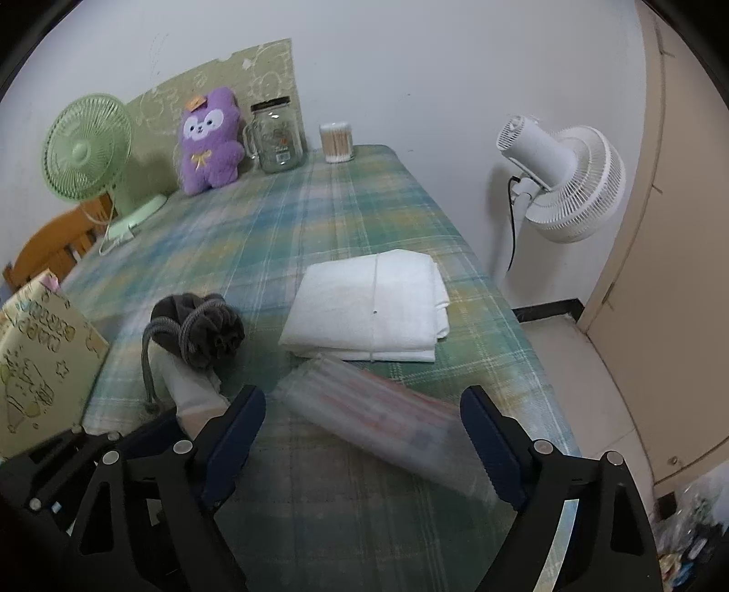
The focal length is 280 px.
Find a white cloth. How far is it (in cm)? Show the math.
Pixel: (370, 307)
Edges: (293, 303), (446, 306)
Size in the image = sqrt((446 - 293)^2 + (306 - 303)^2) = 153 px
Physical size: about 9.0 cm
Depth = focal length * physical size / size in the image = 280 * 9.0 / 153 = 16.5 cm
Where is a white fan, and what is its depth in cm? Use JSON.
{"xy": [570, 190], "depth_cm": 39.2}
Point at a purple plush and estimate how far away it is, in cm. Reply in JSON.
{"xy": [213, 153], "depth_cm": 41.2}
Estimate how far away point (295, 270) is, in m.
0.226
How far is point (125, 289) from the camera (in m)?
0.250
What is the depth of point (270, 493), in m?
0.108
